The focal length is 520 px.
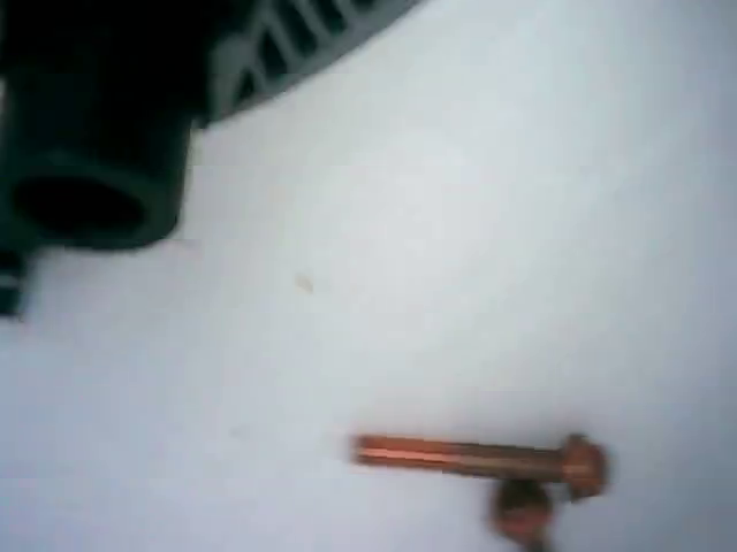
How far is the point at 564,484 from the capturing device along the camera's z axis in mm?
241

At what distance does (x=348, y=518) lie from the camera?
0.245m

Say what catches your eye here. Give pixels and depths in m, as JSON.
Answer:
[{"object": "loose bolt", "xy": [472, 459], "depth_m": 0.248}]

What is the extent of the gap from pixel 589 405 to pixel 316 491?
0.463 ft

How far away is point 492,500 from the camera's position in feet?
0.794

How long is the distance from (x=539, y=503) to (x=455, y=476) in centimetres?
3.8

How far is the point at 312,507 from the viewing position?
0.816 ft

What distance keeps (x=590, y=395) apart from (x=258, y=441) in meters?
0.170

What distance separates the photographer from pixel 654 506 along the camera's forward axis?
0.236 m

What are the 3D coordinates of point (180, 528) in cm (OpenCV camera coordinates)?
(-8.6, 12.4, 25.0)

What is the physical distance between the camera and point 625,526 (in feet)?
0.763

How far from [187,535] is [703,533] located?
0.764 ft

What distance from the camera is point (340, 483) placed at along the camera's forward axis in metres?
0.254

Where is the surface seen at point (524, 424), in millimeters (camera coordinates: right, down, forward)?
(81, 78, 260)

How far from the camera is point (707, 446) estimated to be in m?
0.247
